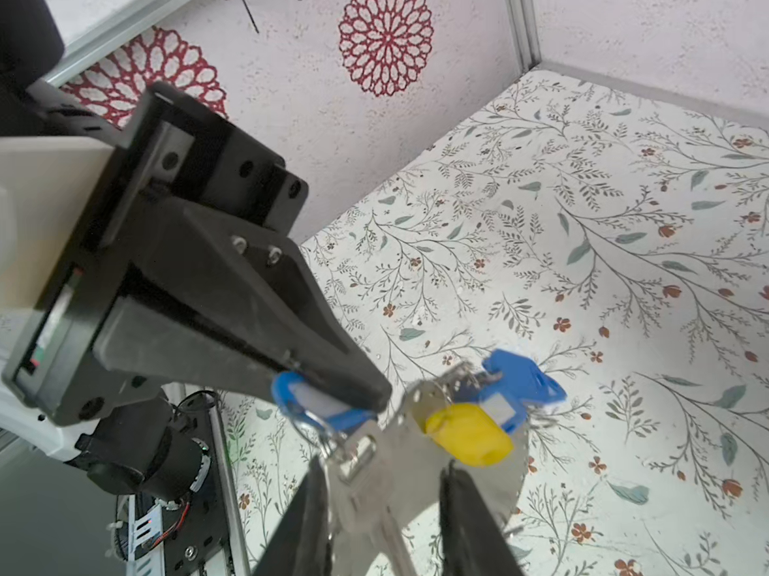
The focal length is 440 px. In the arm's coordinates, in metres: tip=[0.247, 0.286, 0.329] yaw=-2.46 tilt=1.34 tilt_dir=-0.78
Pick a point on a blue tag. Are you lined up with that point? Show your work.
Blue tag: pixel (308, 400)
Spot straight below the gripper: below the picture
Gap right in the picture ~ -0.023 m
Gap up in the picture ~ 0.026 m
Picture right, in the arm's axes = (cos(yaw), sin(yaw)) = (cos(-2.46), sin(-2.46)) = (-0.777, -0.630)
Picture up, in the arm's axes = (-sin(yaw), cos(yaw)) = (0.630, -0.777)
Move = gap right * picture right + gap up * picture up = -0.023 * (-0.777, -0.630) + 0.026 * (0.630, -0.777) = (0.034, -0.006) m
Goal = tip + move = (0.247, 0.286) + (0.034, -0.006) = (0.281, 0.280) m
Length of the move = sqrt(0.034**2 + (-0.006)**2) = 0.035 m
Lined up (within 0.02 m)? 0.035 >= 0.02, so no
